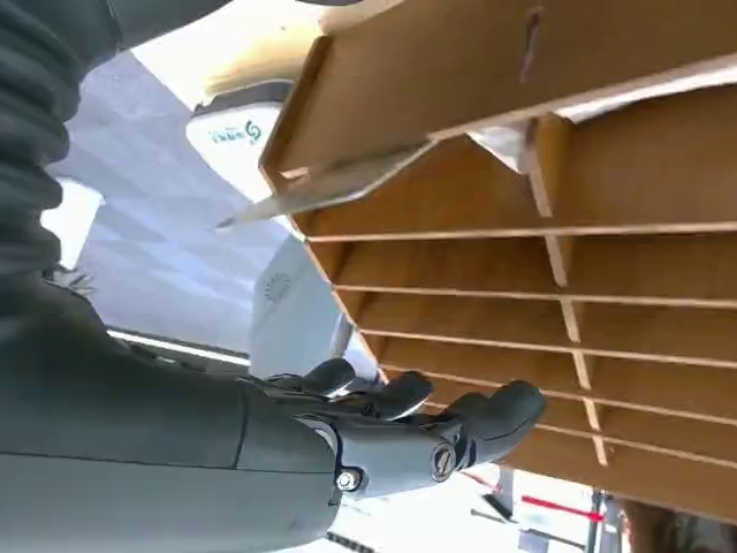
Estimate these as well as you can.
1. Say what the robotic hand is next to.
The robotic hand is next to the brown shelving unit.
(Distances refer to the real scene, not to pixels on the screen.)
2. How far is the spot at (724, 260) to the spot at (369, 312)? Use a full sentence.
As the crow flies, the spot at (724, 260) to the spot at (369, 312) is 14.2 centimetres.
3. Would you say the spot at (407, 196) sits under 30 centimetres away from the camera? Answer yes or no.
Yes.
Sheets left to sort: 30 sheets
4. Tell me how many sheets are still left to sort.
There are 30 sheets left to sort.
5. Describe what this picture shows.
A tilted view shows a dark robotic arm and hand in front of a brown unit with many compartments, in a bright indoor space.
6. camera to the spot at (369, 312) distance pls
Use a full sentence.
From the viewpoint of this photo, the spot at (369, 312) is 23.3 centimetres away.
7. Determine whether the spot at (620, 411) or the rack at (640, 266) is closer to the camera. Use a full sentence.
Comparing the spot at (620, 411) with the rack at (640, 266), the nearer to the camera is the rack at (640, 266).
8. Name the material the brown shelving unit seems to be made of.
Wood or wood-like board.
